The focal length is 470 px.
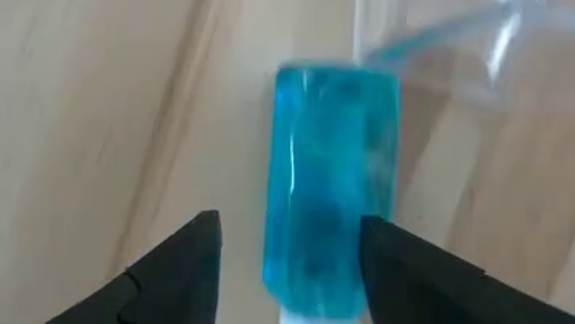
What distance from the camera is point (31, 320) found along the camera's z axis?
0.443ft

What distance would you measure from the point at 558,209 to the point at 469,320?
0.117 m

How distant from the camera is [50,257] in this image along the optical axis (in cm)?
13.4

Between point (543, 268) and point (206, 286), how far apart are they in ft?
0.413

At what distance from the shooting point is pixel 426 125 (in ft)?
0.498

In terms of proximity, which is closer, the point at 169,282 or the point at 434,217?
the point at 169,282

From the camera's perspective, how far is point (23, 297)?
0.134 metres

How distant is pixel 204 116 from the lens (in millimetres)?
139

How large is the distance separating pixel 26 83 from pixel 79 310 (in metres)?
0.092

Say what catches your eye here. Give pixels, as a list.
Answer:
- small blue tube (331,212)

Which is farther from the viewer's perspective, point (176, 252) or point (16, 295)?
point (16, 295)

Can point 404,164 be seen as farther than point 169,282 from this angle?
Yes

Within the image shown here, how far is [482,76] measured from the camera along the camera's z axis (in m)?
0.154

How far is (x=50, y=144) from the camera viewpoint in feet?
0.432

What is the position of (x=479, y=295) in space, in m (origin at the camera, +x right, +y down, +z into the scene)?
(0.027, 0.019, 0.070)

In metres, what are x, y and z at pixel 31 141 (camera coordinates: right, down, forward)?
(-0.075, -0.006, 0.130)

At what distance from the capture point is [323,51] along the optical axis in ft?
0.471

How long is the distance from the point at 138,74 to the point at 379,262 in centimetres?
8.6
